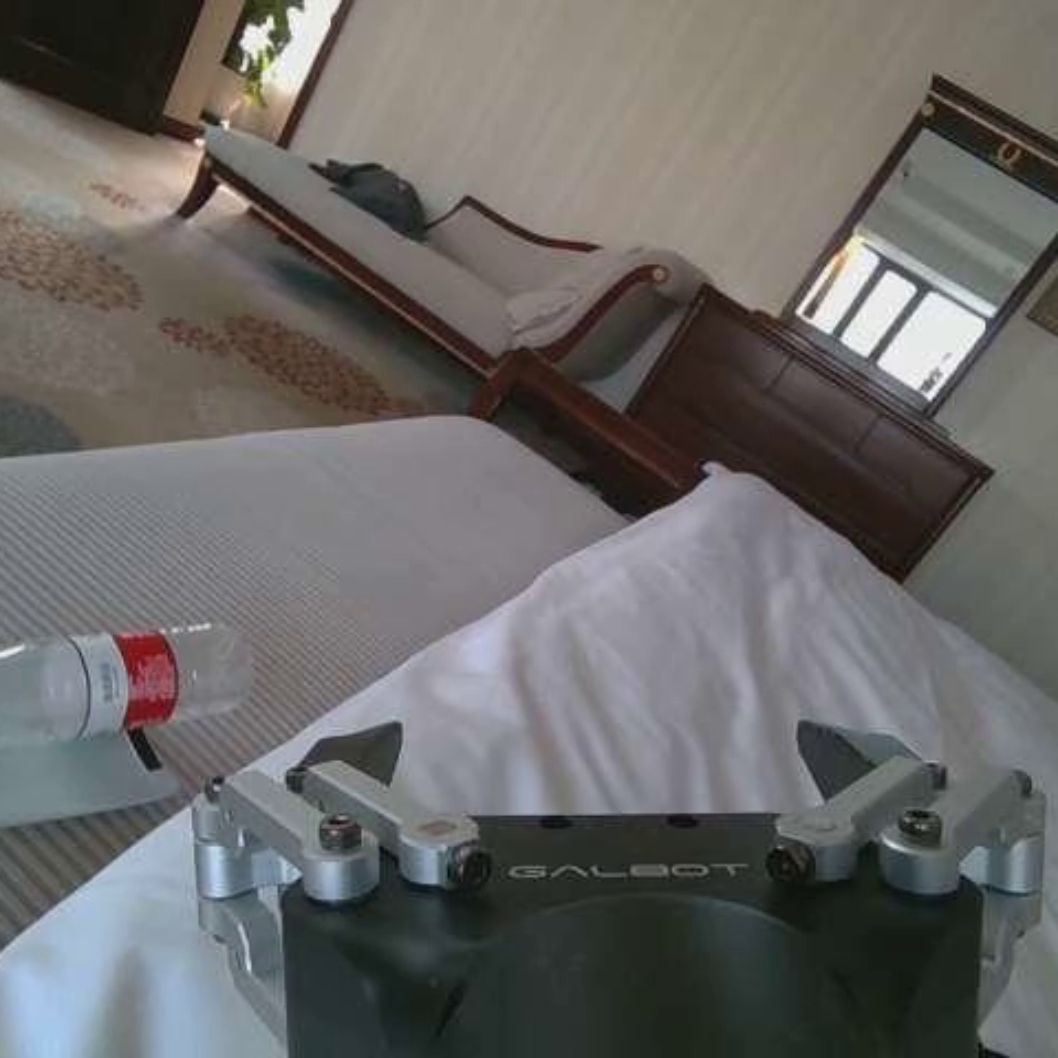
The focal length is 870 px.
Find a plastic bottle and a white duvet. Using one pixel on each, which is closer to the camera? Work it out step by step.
Plastic bottle: pixel (69, 688), depth ≈ 50.4 cm
White duvet: pixel (646, 682), depth ≈ 64.4 cm
Comparison: 50.4 < 64.4
Answer: plastic bottle
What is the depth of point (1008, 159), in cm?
299.8
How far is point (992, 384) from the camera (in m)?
3.187
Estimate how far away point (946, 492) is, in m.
2.874
